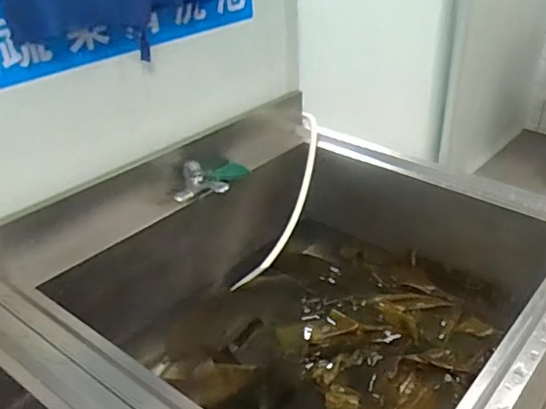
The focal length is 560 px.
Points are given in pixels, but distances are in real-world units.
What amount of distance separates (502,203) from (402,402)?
549mm

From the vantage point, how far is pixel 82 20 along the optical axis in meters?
1.117

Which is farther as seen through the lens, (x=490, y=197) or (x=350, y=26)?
(x=350, y=26)

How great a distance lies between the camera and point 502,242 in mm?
1395

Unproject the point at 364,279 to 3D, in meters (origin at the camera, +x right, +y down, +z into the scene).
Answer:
(0.248, 0.201, 1.477)

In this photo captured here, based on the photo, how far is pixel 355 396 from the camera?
1.141m

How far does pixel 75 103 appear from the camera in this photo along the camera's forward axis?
48.97 inches

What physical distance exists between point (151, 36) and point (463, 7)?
1624 mm

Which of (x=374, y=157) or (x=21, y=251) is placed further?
(x=374, y=157)

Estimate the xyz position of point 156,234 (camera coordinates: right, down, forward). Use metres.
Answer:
(-0.272, 0.073, 1.346)

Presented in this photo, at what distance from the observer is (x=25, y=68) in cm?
110.2

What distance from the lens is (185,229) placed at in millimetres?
1420

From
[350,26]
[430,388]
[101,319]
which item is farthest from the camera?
[350,26]

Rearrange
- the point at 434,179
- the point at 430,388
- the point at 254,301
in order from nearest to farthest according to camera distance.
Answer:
the point at 430,388
the point at 434,179
the point at 254,301

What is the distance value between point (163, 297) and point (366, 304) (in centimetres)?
52.0

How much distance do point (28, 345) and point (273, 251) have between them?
749 mm

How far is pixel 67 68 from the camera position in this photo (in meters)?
1.167

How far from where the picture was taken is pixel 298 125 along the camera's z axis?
1.674 metres

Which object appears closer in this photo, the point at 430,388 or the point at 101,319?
the point at 430,388

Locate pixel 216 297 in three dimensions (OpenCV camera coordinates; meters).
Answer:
(-0.154, 0.260, 1.546)

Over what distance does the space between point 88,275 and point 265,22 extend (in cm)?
78.9

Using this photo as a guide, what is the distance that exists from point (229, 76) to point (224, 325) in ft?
2.213

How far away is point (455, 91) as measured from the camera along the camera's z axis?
2524mm
